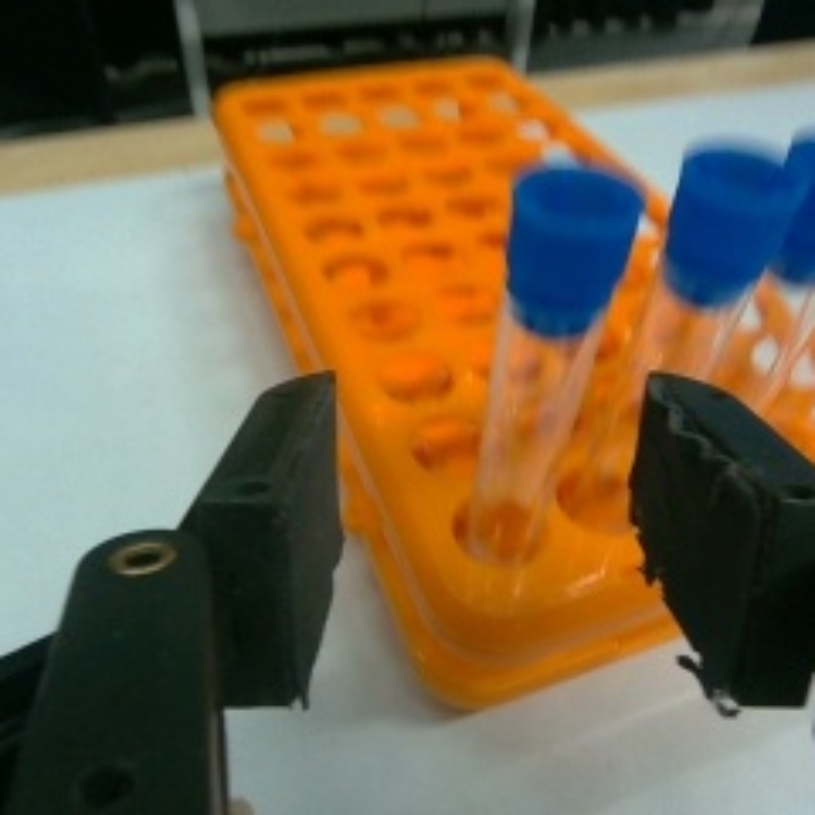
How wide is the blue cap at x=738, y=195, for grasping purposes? 0.6 inches.
